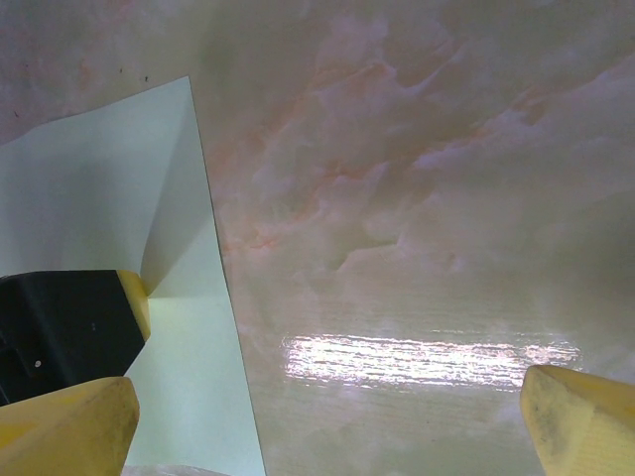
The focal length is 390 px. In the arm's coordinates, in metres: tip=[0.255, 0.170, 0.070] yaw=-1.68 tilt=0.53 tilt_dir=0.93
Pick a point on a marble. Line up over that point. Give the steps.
Marble: at (420, 161)
Going straight down, the gripper lands at: (397, 310)
Gap right in the image ≈ 0.007 m
Gap up in the image ≈ 0.054 m
Image right, in the arm's axes = (cos(yaw), sin(yaw)) = (cos(-1.68), sin(-1.68)) = (-0.109, -0.994)
Image up, in the arm's axes = (-sin(yaw), cos(yaw)) = (0.994, -0.109)
Move = gap right × image right + gap up × image up = 0.007 × (-0.109, -0.994) + 0.054 × (0.994, -0.109) = (0.053, -0.013) m
Target = tip + move = (0.255, 0.170) + (0.053, -0.013) = (0.308, 0.157) m
Length of the move = √(0.053² + (-0.013)²) = 0.055 m
Lined up to begin with (within 0.02 m)? 0.055 ≥ 0.02, so no
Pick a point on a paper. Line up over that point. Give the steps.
Paper: at (104, 190)
Going straight down, the gripper lands at: (397, 310)
Gap right in the image ≈ -0.156 m
Gap up in the image ≈ 0.044 m
Image right, in the arm's axes = (cos(yaw), sin(yaw)) = (cos(-1.68), sin(-1.68)) = (-0.109, -0.994)
Image up, in the arm's axes = (-sin(yaw), cos(yaw)) = (0.994, -0.109)
Move = gap right × image right + gap up × image up = -0.156 × (-0.109, -0.994) + 0.044 × (0.994, -0.109) = (0.061, 0.150) m
Target = tip + move = (0.255, 0.170) + (0.061, 0.150) = (0.316, 0.320) m
Length of the move = √(0.061² + 0.150²) = 0.162 m
Lined up to begin with (within 0.02 m)? 0.162 ≥ 0.02, so no
